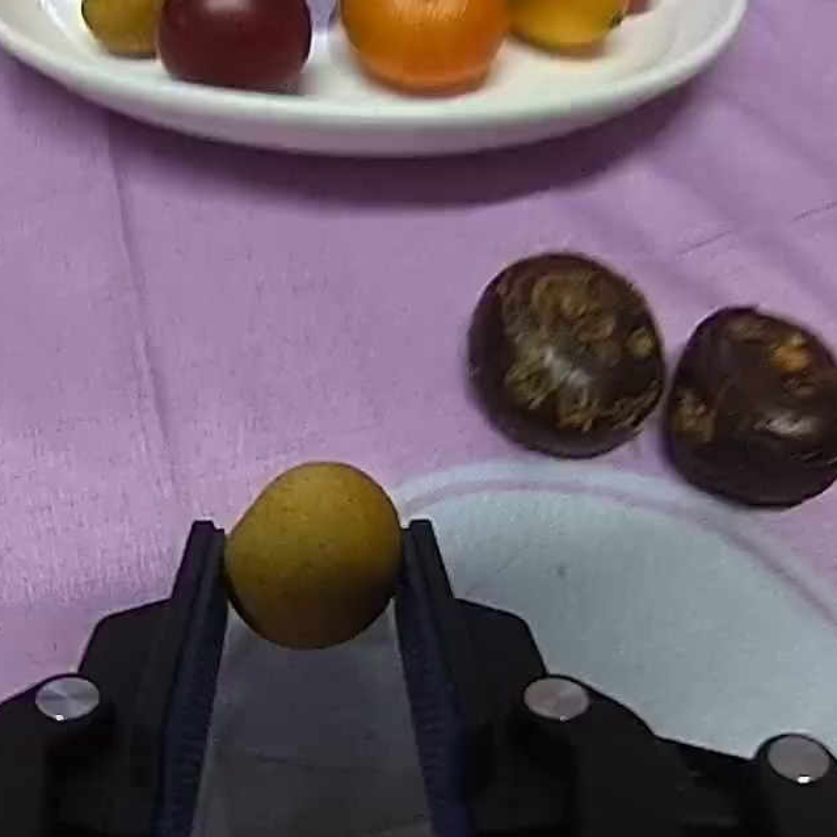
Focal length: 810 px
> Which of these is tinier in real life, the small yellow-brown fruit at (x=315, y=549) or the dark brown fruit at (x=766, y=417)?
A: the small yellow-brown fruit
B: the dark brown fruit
A
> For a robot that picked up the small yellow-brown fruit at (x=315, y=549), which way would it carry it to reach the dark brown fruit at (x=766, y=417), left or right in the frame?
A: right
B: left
A
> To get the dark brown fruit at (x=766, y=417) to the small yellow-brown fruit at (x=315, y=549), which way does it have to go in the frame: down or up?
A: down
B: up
A
